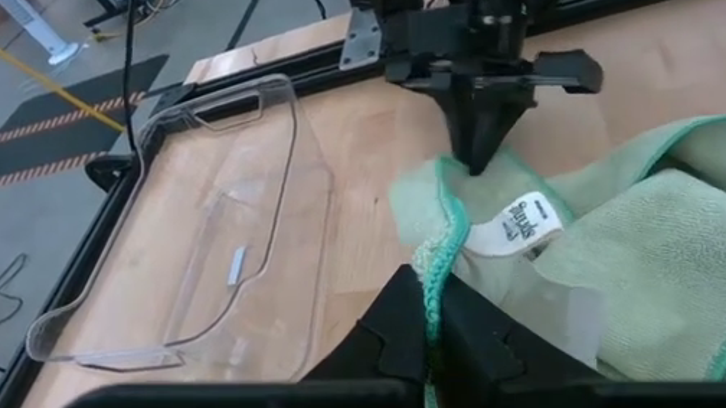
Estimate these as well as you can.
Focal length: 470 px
Operator: Give the range difference of the point at (0, 124) relative to the point at (368, 95). Report lengths in centimeters.
Robot: 304.7 centimeters
Operator: What distance is the point at (429, 154) from the camera at? Report lengths in centimeters.
Robot: 43.6 centimeters
Operator: Q: distance between the point at (0, 124) and the point at (69, 317)? Report lengths in centimeters.
Robot: 398.9 centimeters
Operator: please estimate depth for the point at (205, 81)
Report lengths in centimeters.
Robot: 68.1 centimeters
